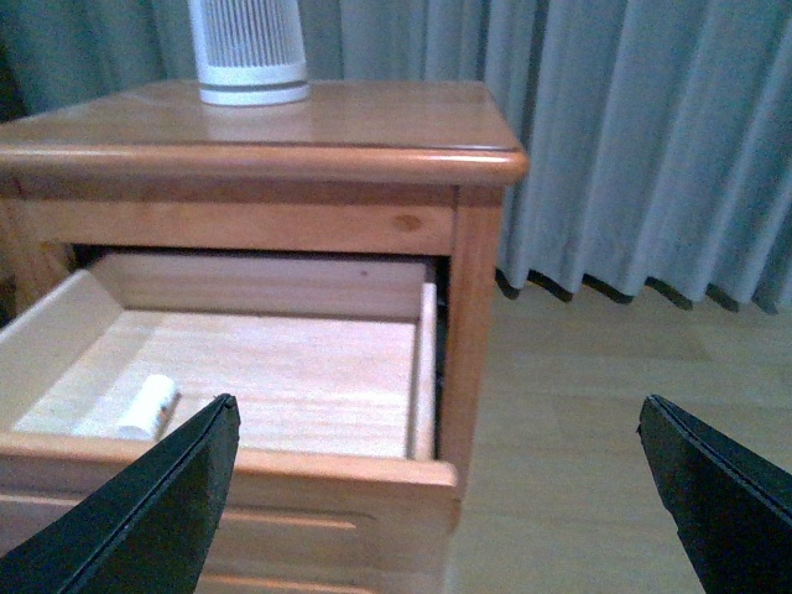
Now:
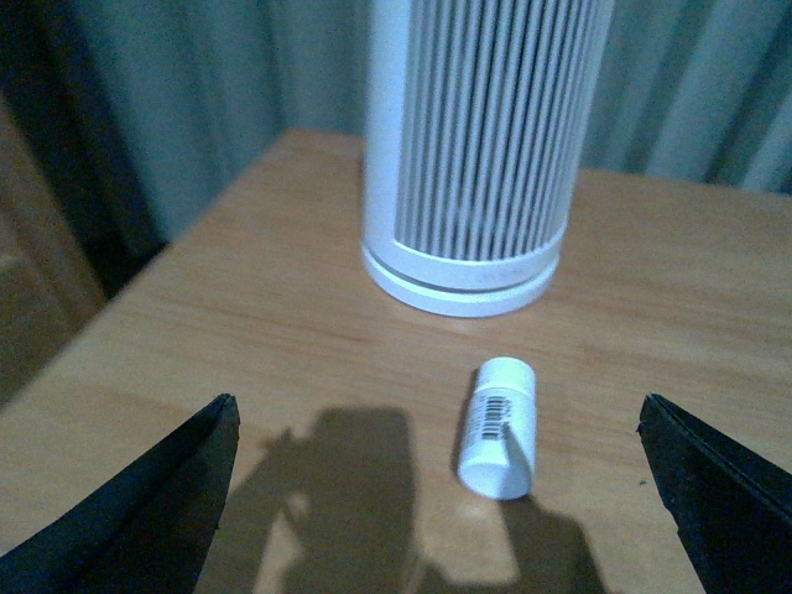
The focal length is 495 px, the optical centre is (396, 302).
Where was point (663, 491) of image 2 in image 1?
on the gripper
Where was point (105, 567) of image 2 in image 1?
on the gripper
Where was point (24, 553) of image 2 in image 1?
on the gripper
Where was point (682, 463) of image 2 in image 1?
on the gripper
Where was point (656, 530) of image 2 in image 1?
on the gripper
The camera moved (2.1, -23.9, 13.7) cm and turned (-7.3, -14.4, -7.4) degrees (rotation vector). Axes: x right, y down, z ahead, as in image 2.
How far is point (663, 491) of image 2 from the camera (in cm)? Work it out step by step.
Same point in image 1: it moves with the camera, so can't triangulate
Depth ≈ 8.8 cm
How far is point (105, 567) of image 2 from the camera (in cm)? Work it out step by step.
Same point in image 1: it moves with the camera, so can't triangulate
Depth ≈ 6.2 cm
